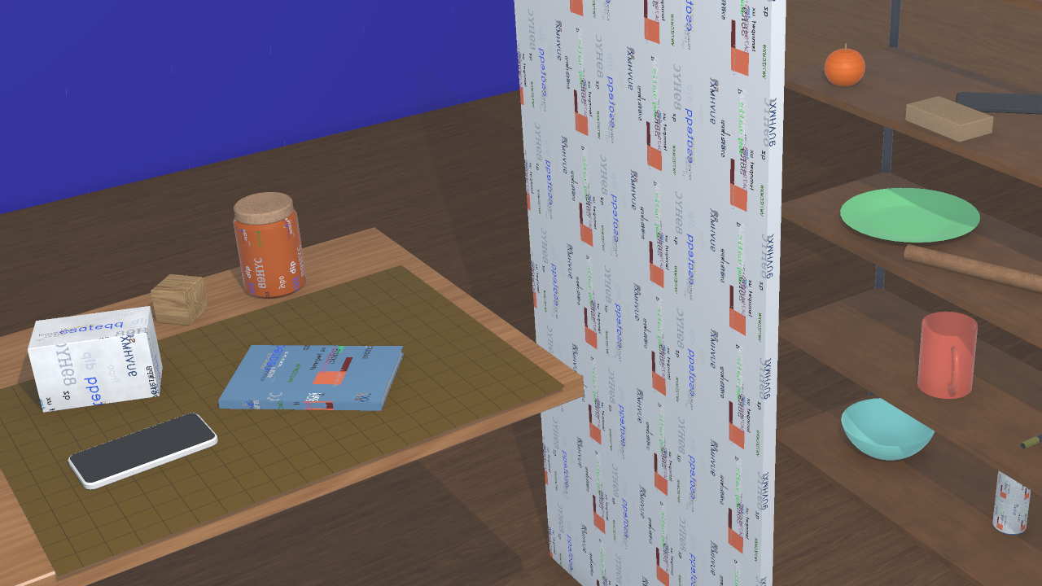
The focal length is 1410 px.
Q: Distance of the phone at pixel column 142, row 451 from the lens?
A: 1.44 metres
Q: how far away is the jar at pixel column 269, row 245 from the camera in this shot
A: 1.72 metres
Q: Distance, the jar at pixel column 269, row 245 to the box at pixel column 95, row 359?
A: 0.28 metres
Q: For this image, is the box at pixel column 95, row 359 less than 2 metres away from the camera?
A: yes
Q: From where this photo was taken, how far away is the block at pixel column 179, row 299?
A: 1.69 metres
